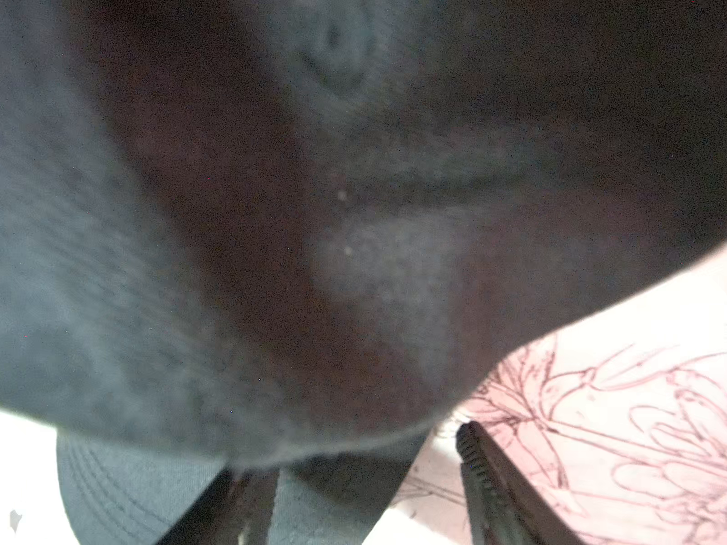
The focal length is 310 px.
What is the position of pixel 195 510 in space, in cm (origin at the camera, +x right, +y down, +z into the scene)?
(-3.5, 4.6, 6.5)

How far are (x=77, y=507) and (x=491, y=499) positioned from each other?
6.85 inches

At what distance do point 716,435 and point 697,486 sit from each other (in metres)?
0.014

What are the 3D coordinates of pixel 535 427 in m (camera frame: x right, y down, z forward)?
(0.053, 0.044, 0.095)

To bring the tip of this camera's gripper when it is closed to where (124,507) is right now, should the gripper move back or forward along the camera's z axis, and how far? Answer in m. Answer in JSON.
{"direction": "forward", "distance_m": 0.032}

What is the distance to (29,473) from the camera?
177 mm

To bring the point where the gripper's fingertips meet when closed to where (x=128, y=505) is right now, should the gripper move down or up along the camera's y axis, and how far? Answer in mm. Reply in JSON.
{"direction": "down", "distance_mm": 39}

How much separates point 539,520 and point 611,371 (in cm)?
5.1

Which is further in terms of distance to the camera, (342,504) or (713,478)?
(342,504)

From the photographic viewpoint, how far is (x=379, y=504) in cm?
10.7

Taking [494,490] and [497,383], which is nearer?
[494,490]

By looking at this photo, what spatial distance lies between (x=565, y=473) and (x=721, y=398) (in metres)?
0.044

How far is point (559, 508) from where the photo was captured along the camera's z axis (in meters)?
0.091

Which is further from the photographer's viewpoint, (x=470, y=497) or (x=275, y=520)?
(x=275, y=520)

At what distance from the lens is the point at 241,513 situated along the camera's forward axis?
6.9cm

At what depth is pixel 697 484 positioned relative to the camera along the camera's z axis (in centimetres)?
8.1

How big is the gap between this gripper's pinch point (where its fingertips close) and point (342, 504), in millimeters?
31

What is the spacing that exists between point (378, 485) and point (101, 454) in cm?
12.1

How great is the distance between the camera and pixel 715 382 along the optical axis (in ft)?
0.267

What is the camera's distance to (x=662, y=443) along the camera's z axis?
84 millimetres

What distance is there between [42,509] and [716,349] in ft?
0.989

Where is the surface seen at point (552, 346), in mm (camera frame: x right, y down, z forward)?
(59, 21, 95)

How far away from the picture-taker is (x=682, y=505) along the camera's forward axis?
0.082m

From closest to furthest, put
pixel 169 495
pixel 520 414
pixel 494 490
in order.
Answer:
pixel 494 490, pixel 520 414, pixel 169 495

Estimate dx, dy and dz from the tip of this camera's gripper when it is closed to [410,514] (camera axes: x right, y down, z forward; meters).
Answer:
(0.014, 0.028, 0.009)

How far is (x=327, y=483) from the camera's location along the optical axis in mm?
109

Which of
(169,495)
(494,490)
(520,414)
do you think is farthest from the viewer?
(169,495)
